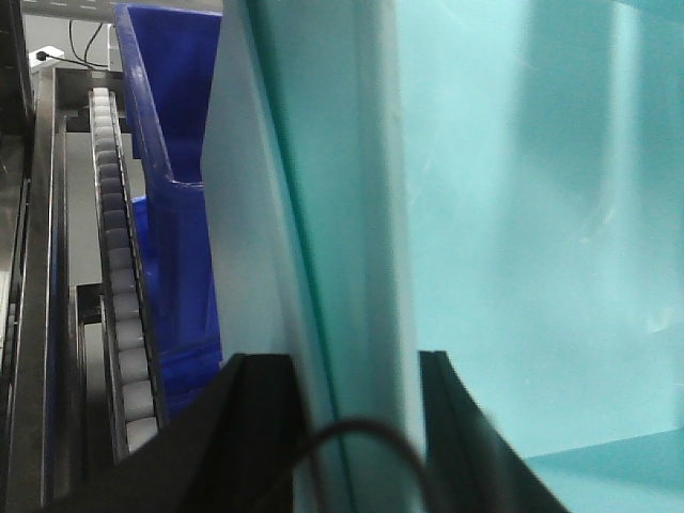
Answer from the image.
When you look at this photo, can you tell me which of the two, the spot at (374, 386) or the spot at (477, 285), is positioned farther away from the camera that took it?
the spot at (477, 285)

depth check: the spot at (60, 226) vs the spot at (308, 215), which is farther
the spot at (60, 226)

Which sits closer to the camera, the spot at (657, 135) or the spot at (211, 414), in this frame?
the spot at (211, 414)

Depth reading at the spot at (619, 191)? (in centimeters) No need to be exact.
~25 cm

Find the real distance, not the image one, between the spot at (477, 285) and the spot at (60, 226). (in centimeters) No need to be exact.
~46 cm

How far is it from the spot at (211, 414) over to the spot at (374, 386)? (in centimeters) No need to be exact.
~3 cm

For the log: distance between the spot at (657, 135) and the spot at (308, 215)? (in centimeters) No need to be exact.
~22 cm

